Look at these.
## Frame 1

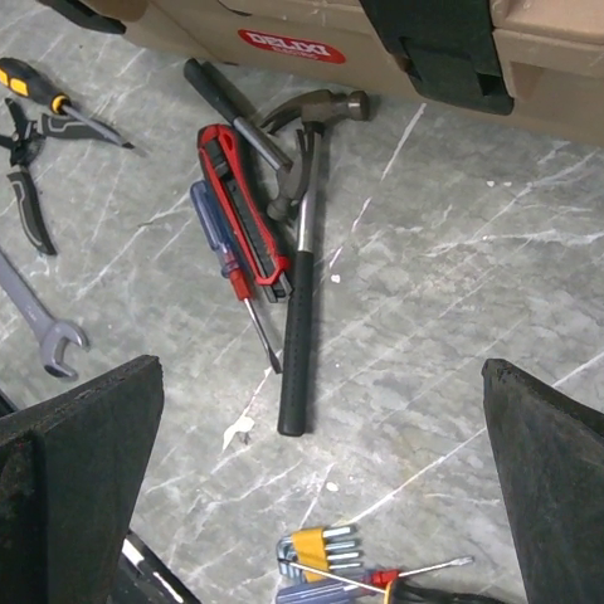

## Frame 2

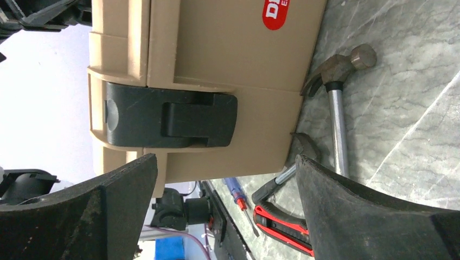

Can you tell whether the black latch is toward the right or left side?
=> Left.
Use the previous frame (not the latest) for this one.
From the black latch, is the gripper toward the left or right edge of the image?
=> Left.
